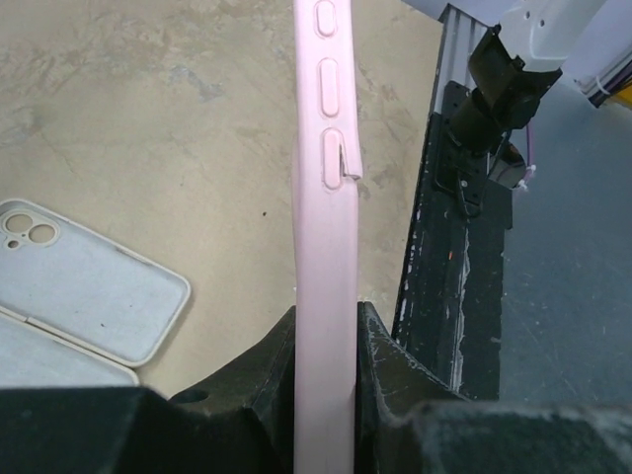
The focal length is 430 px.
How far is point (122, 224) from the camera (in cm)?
34.2
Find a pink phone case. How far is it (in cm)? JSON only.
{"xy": [327, 160], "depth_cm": 8.2}
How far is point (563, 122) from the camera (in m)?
0.674
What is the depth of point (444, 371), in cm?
38.9
